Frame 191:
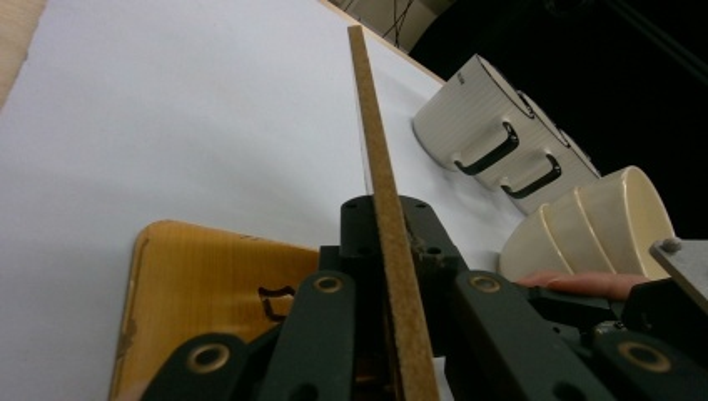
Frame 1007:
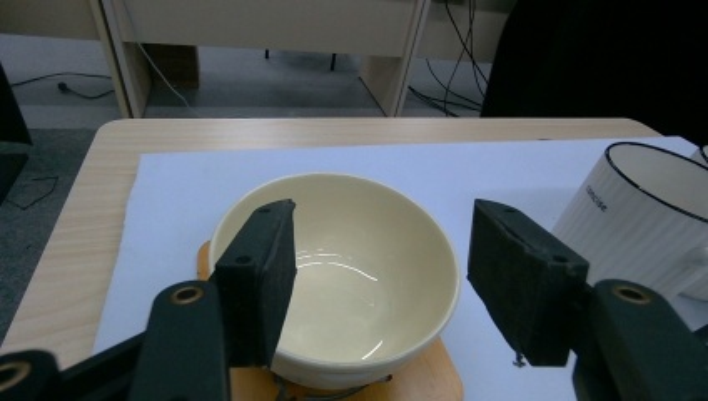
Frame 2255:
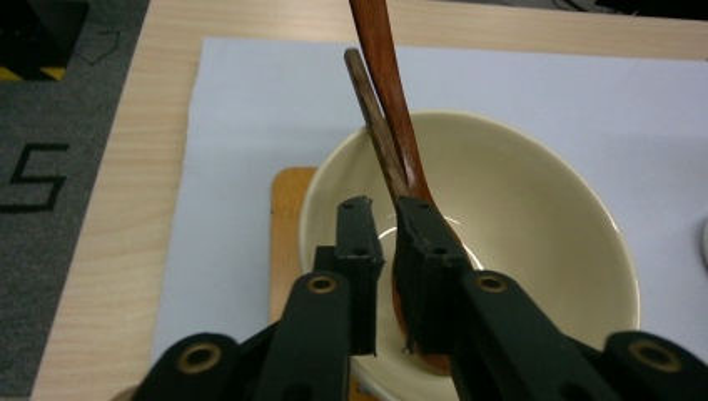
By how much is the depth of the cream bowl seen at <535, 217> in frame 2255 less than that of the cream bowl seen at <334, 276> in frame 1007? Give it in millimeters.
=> 68 mm
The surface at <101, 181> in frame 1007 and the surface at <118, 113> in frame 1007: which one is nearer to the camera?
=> the surface at <101, 181> in frame 1007
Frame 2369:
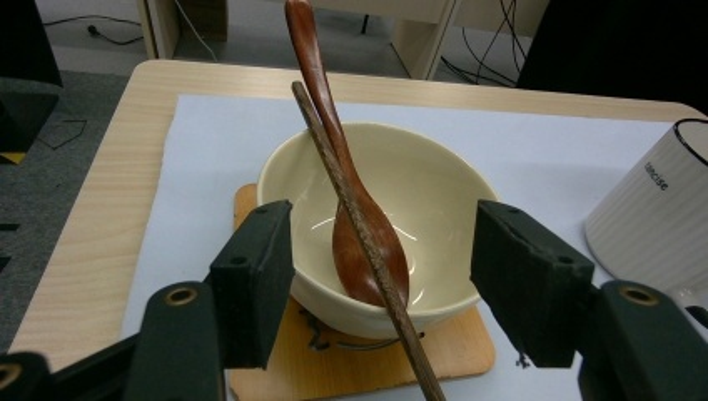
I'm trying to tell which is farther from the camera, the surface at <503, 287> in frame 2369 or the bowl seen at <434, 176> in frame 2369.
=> the bowl seen at <434, 176> in frame 2369
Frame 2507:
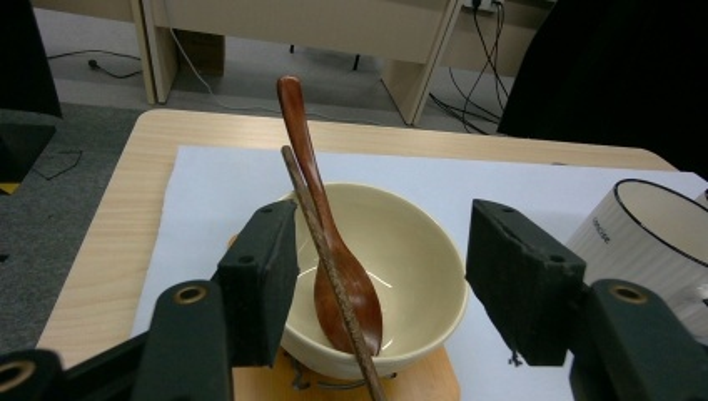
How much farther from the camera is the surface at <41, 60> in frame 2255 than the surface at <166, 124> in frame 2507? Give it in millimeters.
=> 642 mm
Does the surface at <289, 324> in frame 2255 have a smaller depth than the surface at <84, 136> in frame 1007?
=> yes
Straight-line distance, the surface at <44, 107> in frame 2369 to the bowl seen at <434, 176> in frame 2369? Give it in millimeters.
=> approximately 1481 mm
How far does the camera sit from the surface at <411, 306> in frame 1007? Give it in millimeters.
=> approximately 203 mm
